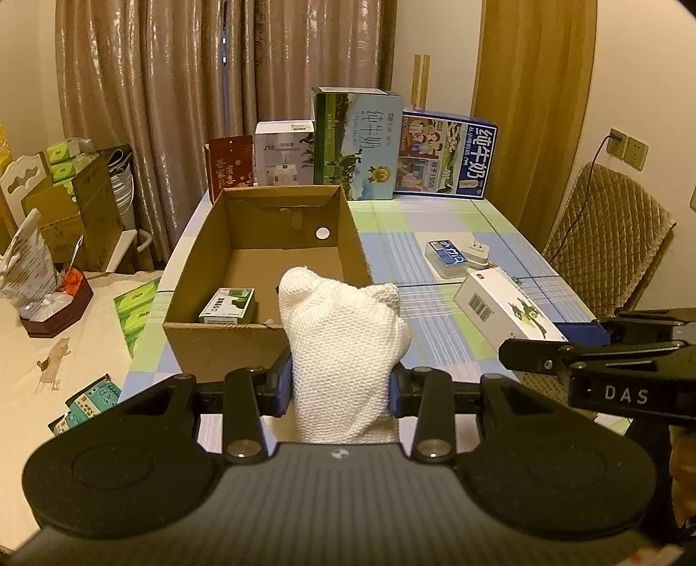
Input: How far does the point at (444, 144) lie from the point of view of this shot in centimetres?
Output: 77.1 centimeters
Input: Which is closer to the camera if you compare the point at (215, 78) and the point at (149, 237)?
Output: the point at (215, 78)
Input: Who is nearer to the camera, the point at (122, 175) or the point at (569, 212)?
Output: the point at (569, 212)
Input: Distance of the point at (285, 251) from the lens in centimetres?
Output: 61.3 centimeters
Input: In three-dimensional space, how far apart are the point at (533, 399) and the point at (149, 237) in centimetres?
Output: 186.8 centimeters
